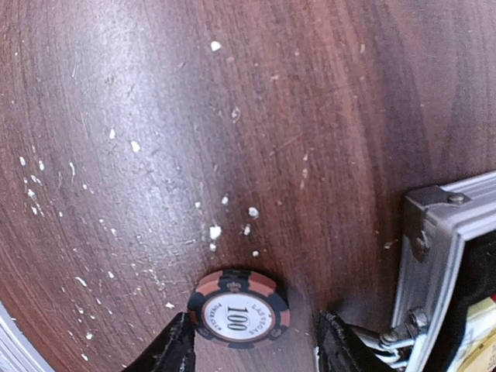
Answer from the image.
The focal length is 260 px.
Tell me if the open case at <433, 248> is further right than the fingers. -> yes
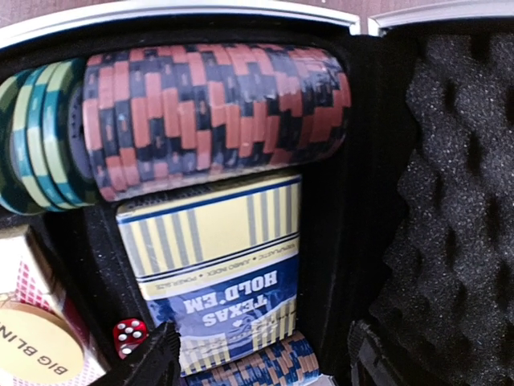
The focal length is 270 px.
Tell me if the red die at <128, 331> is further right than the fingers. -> no
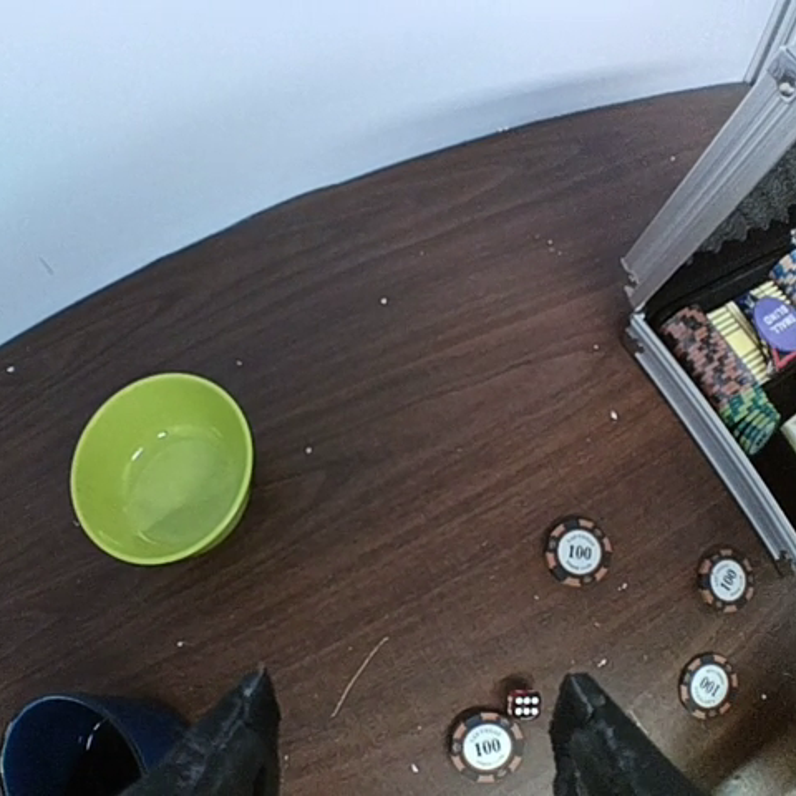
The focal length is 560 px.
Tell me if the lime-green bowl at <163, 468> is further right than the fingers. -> no
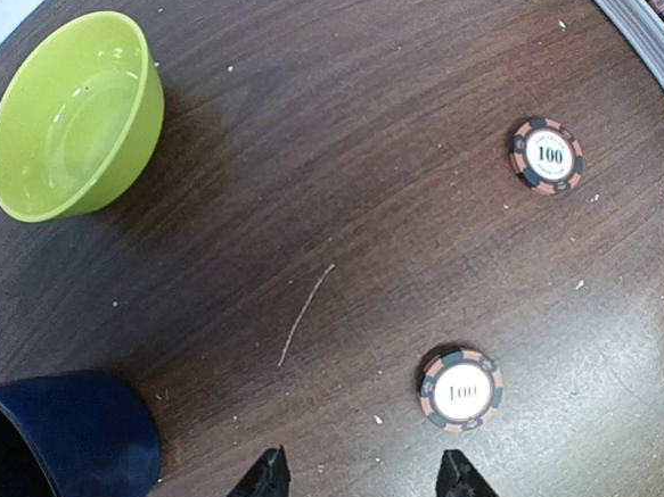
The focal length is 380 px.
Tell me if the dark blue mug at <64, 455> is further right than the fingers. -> no
